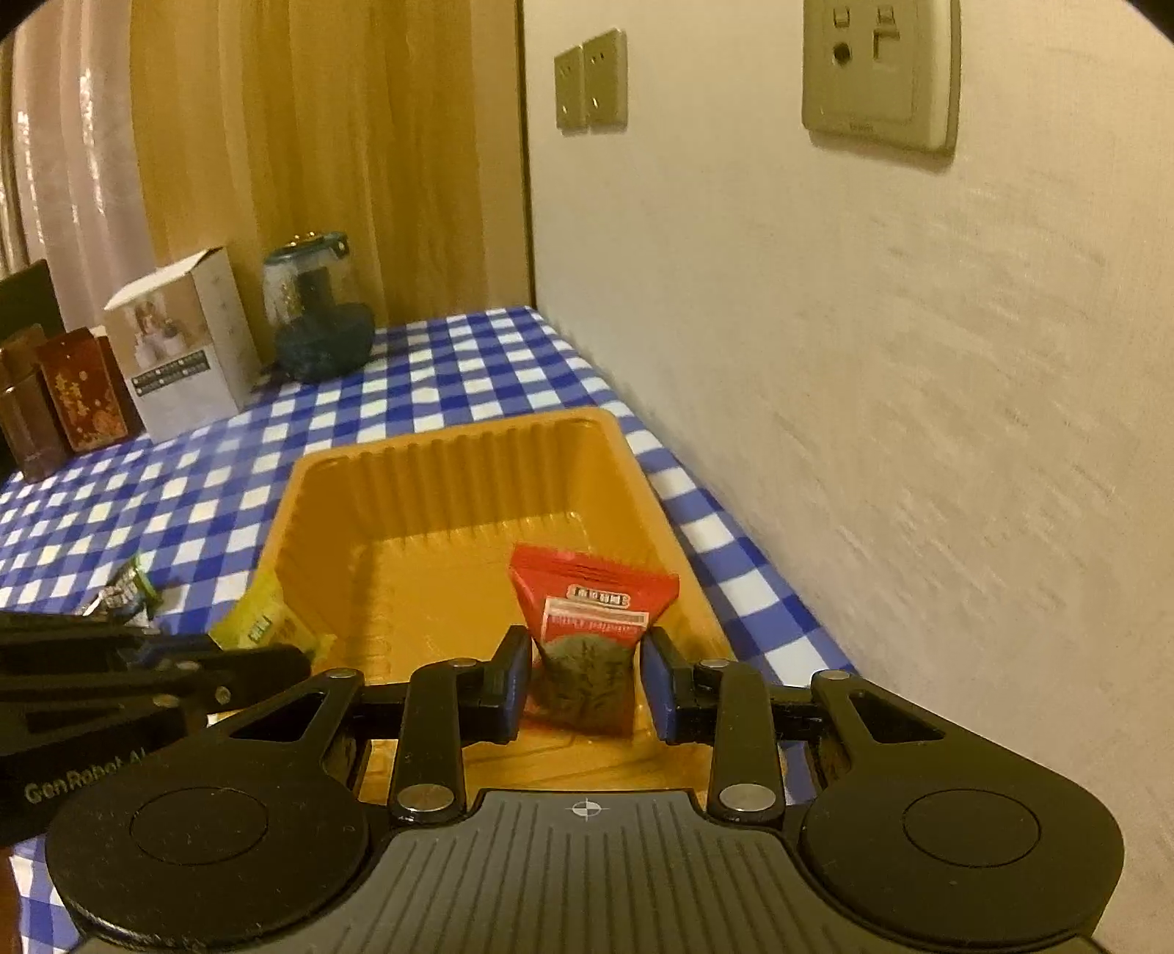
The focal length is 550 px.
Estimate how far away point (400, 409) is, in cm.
50.7
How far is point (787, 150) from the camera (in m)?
0.21
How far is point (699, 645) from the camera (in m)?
0.21
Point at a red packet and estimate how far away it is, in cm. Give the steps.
Pixel: (588, 610)
Edges: (560, 725), (599, 557)
Apparent size = √((599 − 560)² + (725 − 557)²) = 172 px
Real size ≈ 4.6 cm
Distance = focal length × real size / apparent size = 550 × 4.6 / 172 = 14.7 cm
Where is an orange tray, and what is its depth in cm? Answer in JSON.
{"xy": [389, 544], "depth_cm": 35.6}
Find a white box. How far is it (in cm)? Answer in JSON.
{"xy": [181, 339], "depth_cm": 45.4}
